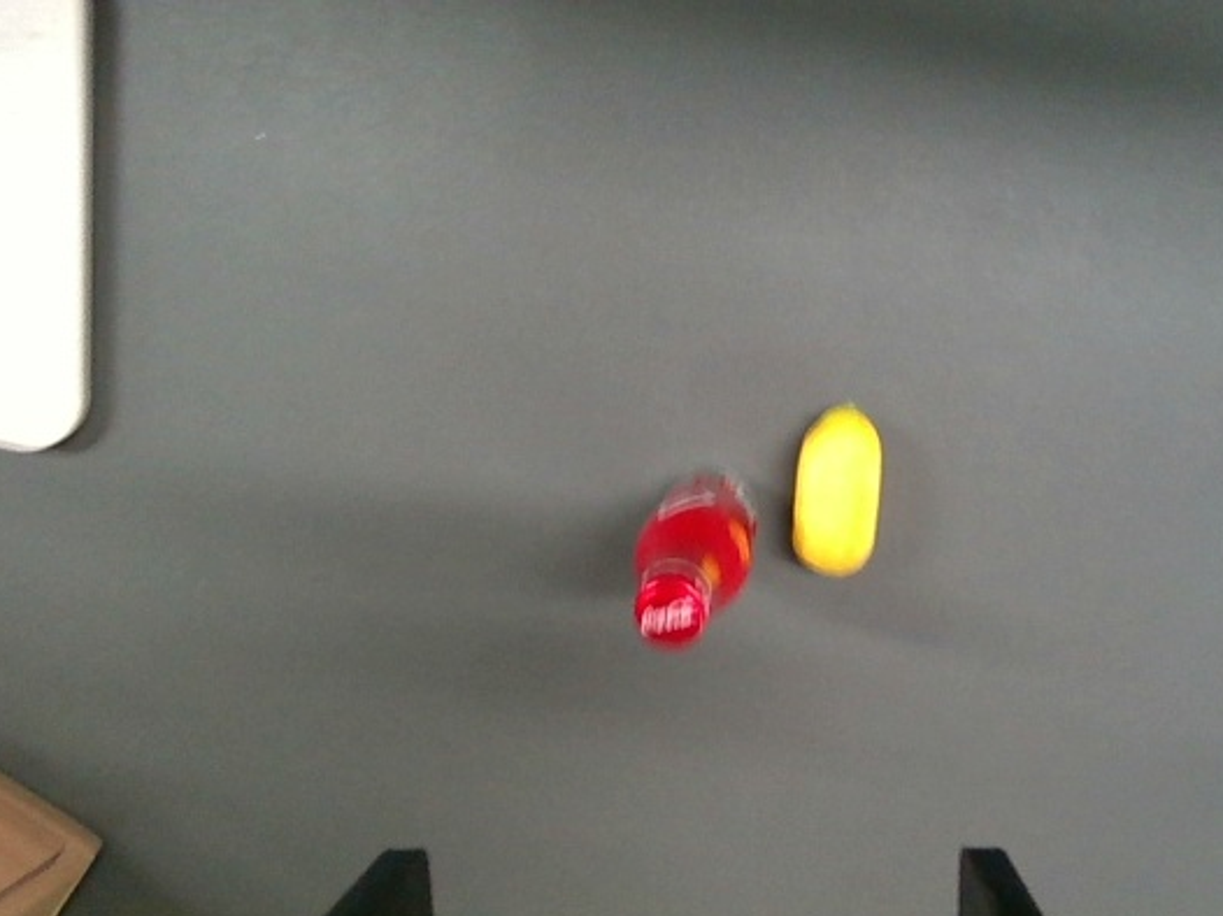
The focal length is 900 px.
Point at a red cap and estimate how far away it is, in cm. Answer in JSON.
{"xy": [670, 598], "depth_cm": 32.9}
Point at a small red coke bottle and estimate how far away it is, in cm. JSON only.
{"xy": [696, 545], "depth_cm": 36.1}
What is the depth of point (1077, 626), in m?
0.51
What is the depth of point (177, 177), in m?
0.47
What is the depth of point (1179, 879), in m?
0.55
